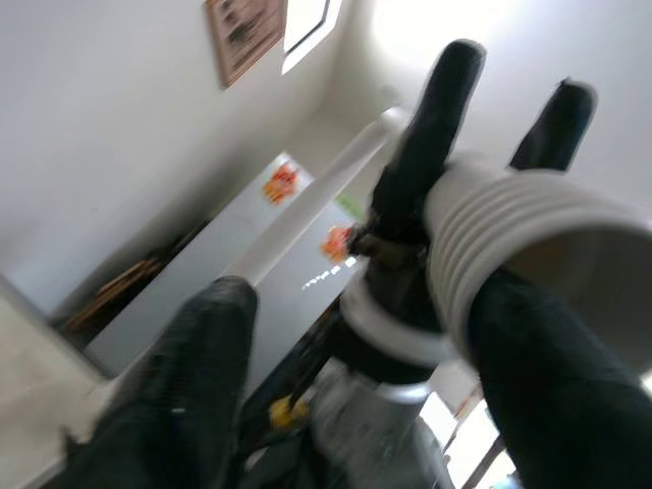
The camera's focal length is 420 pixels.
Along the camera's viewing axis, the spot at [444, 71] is 14 centimeters out.
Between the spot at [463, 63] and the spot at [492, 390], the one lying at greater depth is the spot at [463, 63].
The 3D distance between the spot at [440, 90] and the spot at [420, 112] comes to 1 centimeter.
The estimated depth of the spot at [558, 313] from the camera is 7 centimeters.
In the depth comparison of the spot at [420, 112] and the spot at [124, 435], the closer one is the spot at [124, 435].
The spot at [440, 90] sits 14 centimeters from the camera.
